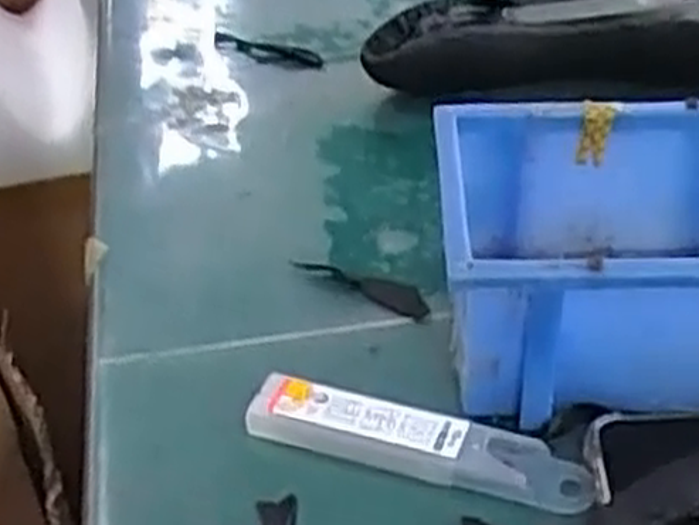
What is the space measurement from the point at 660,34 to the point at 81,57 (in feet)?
1.781

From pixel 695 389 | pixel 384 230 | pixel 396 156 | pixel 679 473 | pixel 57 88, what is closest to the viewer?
pixel 679 473

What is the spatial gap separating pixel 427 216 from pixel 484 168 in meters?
0.067

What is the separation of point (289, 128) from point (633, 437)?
0.930ft

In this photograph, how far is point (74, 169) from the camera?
2.975 ft

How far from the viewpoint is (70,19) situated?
3.272ft

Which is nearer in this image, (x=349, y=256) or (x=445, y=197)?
(x=445, y=197)

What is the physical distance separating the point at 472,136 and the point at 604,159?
0.186 feet

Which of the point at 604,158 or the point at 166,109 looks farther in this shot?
the point at 166,109

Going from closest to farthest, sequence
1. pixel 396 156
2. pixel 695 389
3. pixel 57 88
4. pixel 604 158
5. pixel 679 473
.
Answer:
pixel 679 473, pixel 695 389, pixel 604 158, pixel 396 156, pixel 57 88

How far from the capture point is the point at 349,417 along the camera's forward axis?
0.423 m

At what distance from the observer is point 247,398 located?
44.9 cm

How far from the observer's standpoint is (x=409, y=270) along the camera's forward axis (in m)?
0.509

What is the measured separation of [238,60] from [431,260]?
24.8 centimetres

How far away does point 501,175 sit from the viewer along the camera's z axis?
48.8cm

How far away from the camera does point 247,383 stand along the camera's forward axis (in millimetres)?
453

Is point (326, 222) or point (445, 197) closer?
point (445, 197)

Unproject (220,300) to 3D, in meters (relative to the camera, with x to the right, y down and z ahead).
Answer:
(-0.057, 0.017, 0.504)

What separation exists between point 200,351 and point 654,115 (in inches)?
8.34

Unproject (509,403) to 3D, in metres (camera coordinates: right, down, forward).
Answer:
(0.061, 0.054, 0.428)

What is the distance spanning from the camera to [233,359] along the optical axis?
1.503 feet

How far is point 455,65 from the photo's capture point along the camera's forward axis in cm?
62.9

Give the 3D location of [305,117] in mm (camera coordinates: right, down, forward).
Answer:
(-24, -79, 618)
